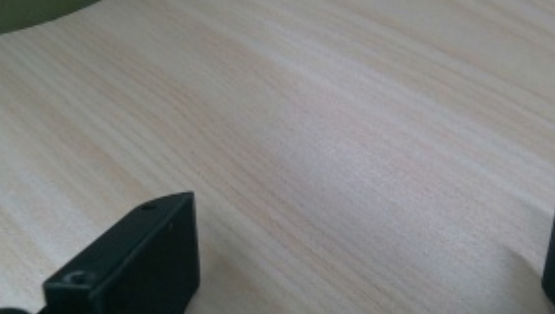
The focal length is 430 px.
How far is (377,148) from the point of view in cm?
12.0

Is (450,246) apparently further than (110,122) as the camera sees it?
No

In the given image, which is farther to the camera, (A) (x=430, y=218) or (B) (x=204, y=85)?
(B) (x=204, y=85)

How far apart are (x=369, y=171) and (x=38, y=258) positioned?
0.09 metres

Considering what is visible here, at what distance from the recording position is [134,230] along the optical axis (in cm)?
7.3

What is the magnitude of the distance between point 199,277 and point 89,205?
3.9 cm

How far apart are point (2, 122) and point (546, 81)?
6.59 inches

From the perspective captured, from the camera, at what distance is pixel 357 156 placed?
120 mm

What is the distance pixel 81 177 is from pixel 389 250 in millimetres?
87

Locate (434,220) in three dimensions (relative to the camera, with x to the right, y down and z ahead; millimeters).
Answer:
(41, 17, 107)

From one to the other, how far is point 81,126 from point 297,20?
0.252 feet

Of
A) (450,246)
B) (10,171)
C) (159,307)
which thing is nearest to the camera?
(159,307)

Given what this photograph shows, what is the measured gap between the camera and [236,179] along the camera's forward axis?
0.12 meters

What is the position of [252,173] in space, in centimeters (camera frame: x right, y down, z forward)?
(-0.7, 0.5, 12.0)

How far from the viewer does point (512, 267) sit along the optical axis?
98 mm

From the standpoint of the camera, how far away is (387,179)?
4.51 inches

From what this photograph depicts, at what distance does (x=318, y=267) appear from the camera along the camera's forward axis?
4.10 inches

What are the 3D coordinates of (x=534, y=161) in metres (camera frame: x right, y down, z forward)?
(0.072, 0.001, 0.112)

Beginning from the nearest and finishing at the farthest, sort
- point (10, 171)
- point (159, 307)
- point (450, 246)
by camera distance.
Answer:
1. point (159, 307)
2. point (450, 246)
3. point (10, 171)

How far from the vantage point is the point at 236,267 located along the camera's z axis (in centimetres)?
10.7

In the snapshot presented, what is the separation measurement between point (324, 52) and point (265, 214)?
60 millimetres

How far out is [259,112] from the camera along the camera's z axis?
131mm

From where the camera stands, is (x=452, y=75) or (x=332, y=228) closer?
(x=332, y=228)
